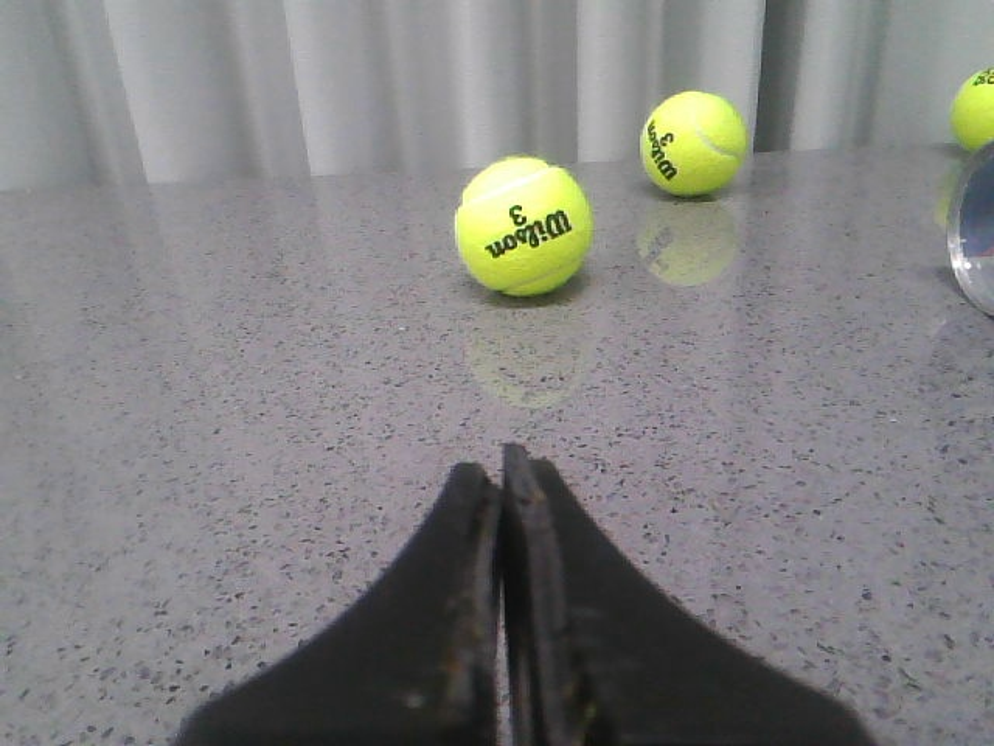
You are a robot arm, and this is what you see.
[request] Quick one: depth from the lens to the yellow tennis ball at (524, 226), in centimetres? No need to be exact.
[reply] Approximately 33cm.
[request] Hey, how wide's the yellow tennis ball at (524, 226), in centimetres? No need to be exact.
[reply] Approximately 6cm.
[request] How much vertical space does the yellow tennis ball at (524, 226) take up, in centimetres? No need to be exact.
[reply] Approximately 6cm.
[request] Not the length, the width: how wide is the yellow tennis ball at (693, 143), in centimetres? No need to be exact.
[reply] Approximately 6cm.
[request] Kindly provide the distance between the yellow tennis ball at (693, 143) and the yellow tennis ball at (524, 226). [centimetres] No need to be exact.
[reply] Approximately 18cm.
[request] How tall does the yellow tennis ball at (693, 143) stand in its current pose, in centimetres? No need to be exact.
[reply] Approximately 6cm.
